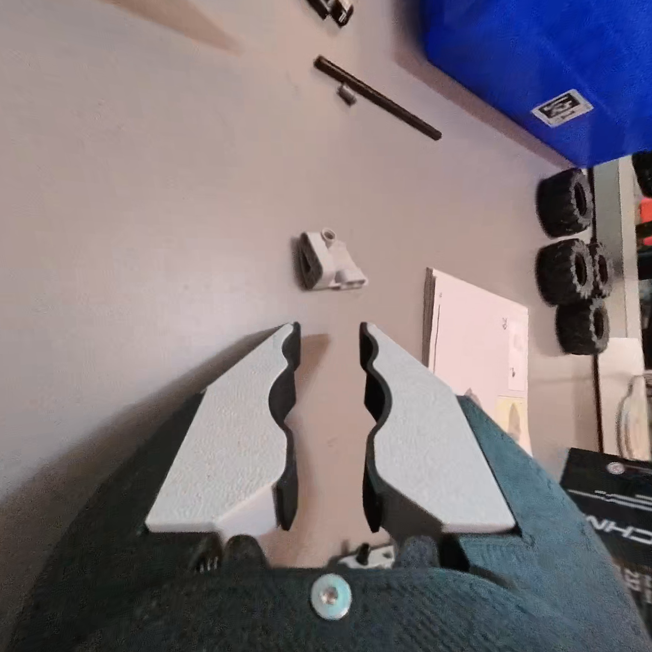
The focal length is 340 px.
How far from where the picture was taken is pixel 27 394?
101mm

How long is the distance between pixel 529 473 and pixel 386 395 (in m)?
0.037

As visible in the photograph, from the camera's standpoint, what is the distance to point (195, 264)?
13.5 centimetres

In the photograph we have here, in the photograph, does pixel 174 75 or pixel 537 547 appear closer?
pixel 537 547

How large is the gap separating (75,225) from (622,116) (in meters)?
0.389

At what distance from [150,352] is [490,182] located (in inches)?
10.46

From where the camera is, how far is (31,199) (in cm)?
10.9

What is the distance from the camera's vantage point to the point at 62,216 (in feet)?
0.371

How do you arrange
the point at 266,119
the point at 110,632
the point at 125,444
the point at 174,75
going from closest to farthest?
the point at 110,632
the point at 125,444
the point at 174,75
the point at 266,119

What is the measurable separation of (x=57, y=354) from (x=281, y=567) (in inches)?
4.60

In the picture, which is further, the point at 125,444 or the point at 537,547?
the point at 125,444

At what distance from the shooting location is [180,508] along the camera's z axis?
6.3 centimetres

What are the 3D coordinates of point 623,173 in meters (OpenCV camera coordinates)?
(0.399, -0.200, 0.476)

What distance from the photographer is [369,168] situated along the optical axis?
0.196 meters

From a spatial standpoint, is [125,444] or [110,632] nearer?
[110,632]

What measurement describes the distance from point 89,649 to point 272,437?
0.044m

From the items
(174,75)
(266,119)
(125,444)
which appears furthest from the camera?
(266,119)

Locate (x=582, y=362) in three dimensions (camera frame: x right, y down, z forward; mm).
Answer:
(265, 39, 348)

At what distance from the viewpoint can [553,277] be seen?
293 mm

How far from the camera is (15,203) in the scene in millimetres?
107

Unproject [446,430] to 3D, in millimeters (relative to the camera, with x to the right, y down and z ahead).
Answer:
(29, 25, 80)

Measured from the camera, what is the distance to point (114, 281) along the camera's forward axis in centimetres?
11.9

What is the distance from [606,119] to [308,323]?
0.321 metres
